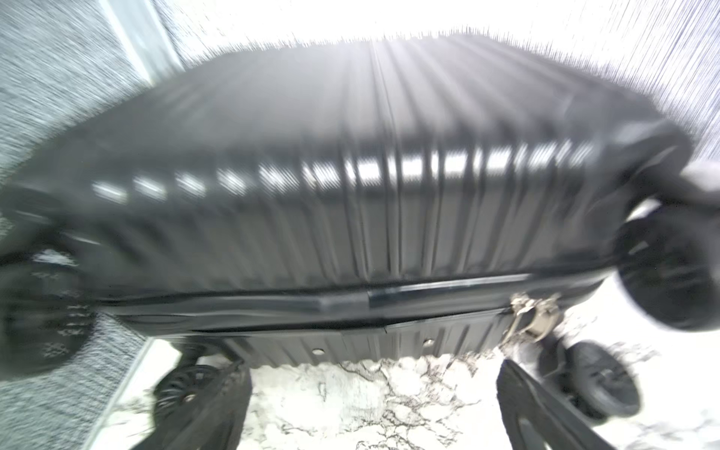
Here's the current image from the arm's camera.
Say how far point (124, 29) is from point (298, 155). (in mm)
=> 415 mm.
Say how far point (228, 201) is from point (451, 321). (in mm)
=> 161 mm.
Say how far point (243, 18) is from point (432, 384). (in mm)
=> 513 mm.
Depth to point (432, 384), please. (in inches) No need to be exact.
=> 9 in.
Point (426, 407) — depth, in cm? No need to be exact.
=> 22 cm.
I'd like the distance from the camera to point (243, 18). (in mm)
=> 375 mm.
